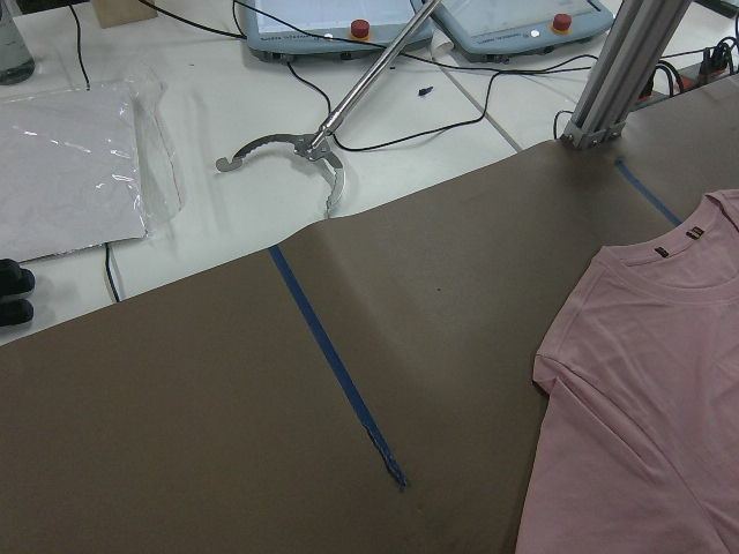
Checking: how far is the point at 703,523 from my camera right now (millimeters)?
=> about 400 mm
I'm trying to figure out if the point at 157,119 or the point at 285,405 is closer to the camera. Which?
=> the point at 285,405
Which one is more distant from the lens: the point at 342,51 or the point at 450,509?
=> the point at 342,51
How far into the scene is the point at 433,492, counting from the camera (millimeters)?
=> about 404 mm
From where this photo was taken, how far away is the point at 315,343 (millimeters)?
=> about 468 mm
